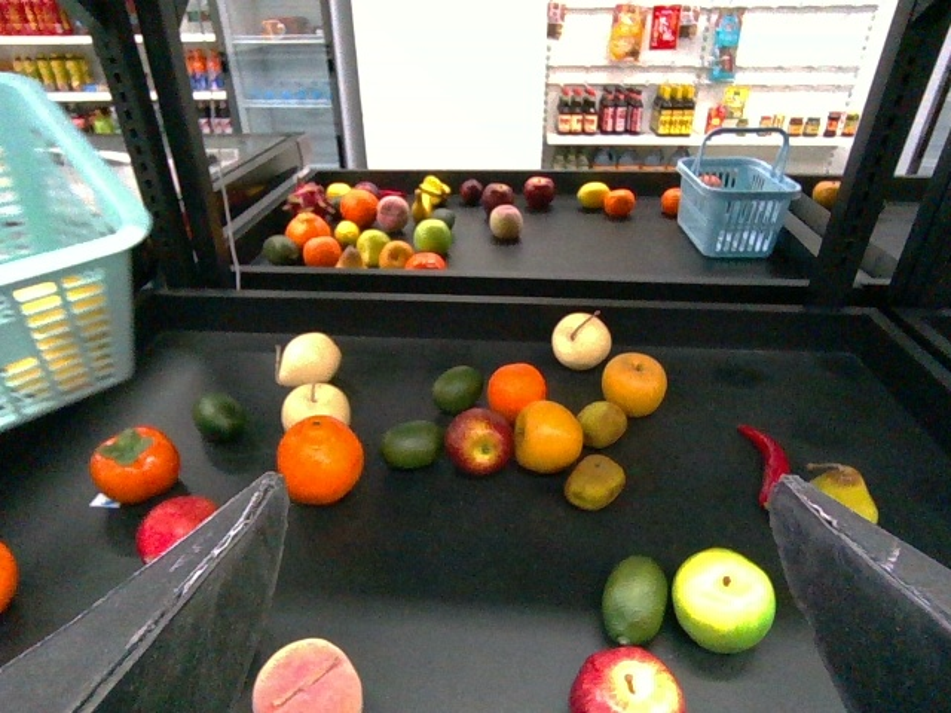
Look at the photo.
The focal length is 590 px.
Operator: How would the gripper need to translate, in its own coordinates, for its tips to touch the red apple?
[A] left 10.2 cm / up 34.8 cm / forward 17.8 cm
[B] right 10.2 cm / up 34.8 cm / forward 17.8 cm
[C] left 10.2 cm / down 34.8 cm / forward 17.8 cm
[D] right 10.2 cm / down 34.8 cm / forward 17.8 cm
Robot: [D]
